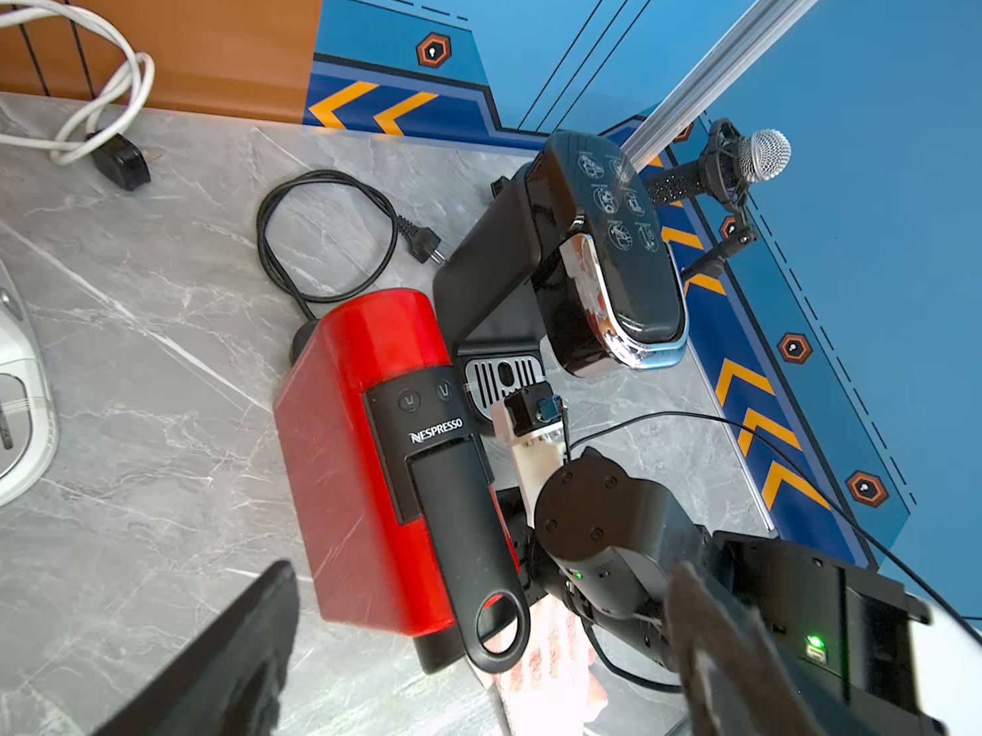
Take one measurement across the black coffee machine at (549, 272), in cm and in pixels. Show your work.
True size: about 17.4 cm
Edge pixels: (515, 174), (585, 376)
Size in pixels = sqrt((585 - 515)^2 + (376 - 174)^2) = 214 px
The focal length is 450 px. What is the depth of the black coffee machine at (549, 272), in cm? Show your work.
Distance from the camera = focal length * true size / size in pixels = 450 * 17.4 / 214 = 36.6 cm
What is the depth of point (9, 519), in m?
0.304
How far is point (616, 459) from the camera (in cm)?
57.0
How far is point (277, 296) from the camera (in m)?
0.449
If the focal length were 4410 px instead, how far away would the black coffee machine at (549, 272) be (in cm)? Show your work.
Distance from the camera = focal length * true size / size in pixels = 4410 * 17.4 / 214 = 358.6 cm
